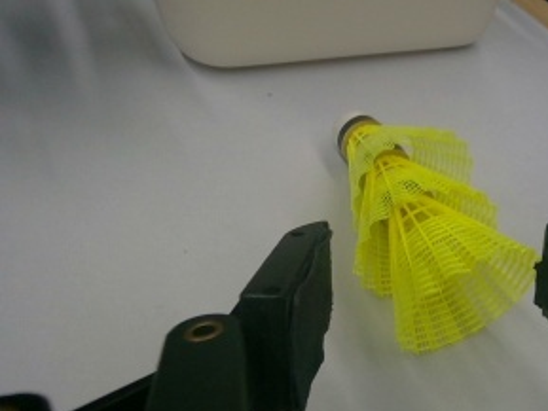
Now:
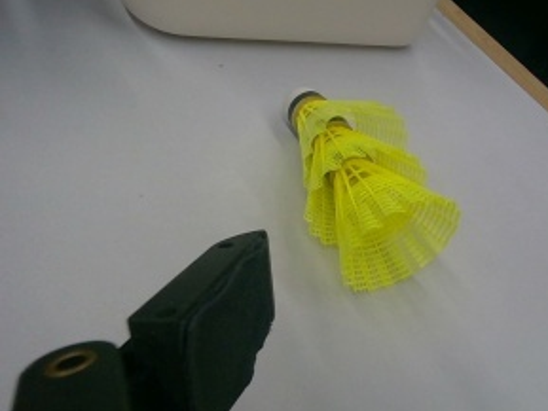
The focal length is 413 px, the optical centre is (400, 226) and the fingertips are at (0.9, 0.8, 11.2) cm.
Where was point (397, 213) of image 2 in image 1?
[459, 273]
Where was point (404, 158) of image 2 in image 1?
[469, 191]
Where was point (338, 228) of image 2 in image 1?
[393, 280]
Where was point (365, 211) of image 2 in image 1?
[420, 269]
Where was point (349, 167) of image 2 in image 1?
[404, 207]
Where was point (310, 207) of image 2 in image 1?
[359, 260]
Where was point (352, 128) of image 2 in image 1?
[409, 157]
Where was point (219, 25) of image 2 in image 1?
[265, 52]
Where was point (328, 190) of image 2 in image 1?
[382, 234]
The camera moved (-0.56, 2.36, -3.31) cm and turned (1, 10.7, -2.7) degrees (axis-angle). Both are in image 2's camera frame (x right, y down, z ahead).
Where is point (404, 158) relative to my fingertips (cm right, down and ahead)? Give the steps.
Match in image 1: (469, 191)
Lens distortion: small
Corrected for the turn = (469, 191) rotated by (-1, -10.7, 2.7) degrees = (393, 200)
Disparity in y = 200 - 158 = 42 px
Pixels from centre = 200 - 226 = -26 px
Depth = (focal length * move down - pixels from centre * move ahead) / disparity = (413 * 2.36 - (-26) * (-3.31)) / 42 = (974.68 - 86.06) / 42 = 888.62 / 42 = 21.2 cm
Right of the camera = (x - centre x) * depth / focal length = (404 - 400) * 21.2 / 413 = 0.2 cm
Down from the camera = (y - centre y) * depth / focal length = (158 - 226) * 21.2 / 413 = -3.5 cm
Offset = (right, down, depth) - fingertips = (0.2, -3.5, 21.2) - (0.9, 0.8, 11.2) = (-0.7, -4.3, 10.0) cm
Would the fingertips close on that exact spot? no
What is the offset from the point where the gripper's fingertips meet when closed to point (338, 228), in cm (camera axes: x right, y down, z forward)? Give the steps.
Match in image 1: (393, 280)
Lens distortion: small
Corrected for the turn = (393, 280) rotated by (-1, -10.7, 2.7) degrees = (312, 286)
Disparity in y = 286 - 228 = 58 px
Pixels from centre = 286 - 226 = 60 px
Depth = (focal length * move down - pixels from centre * move ahead) / disparity = (413 * 2.36 - 60 * (-3.31)) / 58 = (974.68 - (-198.6)) / 58 = 1173.28 / 58 = 20.2 cm
Right of the camera = (x - centre x) * depth / focal length = (338 - 400) * 20.2 / 413 = -3.0 cm
Down from the camera = (y - centre y) * depth / focal length = (228 - 226) * 20.2 / 413 = 0.1 cm
Offset = (right, down, depth) - fingertips = (-3.0, 0.1, 20.2) - (0.9, 0.8, 11.2) = (-3.9, -0.7, 9.0) cm
Would the fingertips close on that exact spot? no
